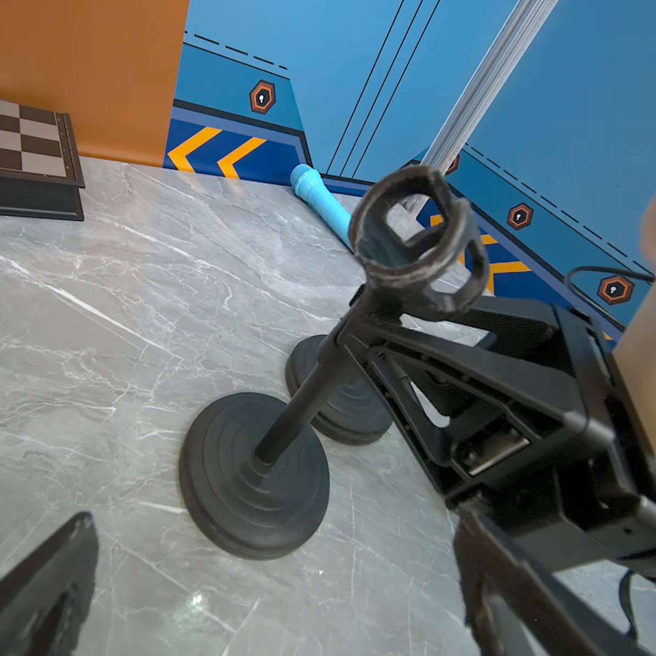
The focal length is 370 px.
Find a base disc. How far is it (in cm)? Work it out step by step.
Position in the image: (259, 509)
Endpoints: (196, 419), (311, 534)
Size in pixels = sqrt((311 - 196)^2 + (534 - 419)^2) = 163 px
Physical size: about 10.8 cm
Depth = focal length * physical size / size in pixels = 370 * 10.8 / 163 = 24.5 cm
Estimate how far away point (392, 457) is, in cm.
33.2
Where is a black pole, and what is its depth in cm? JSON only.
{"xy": [335, 365], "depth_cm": 17.2}
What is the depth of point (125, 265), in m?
0.37
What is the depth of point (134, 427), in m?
0.26
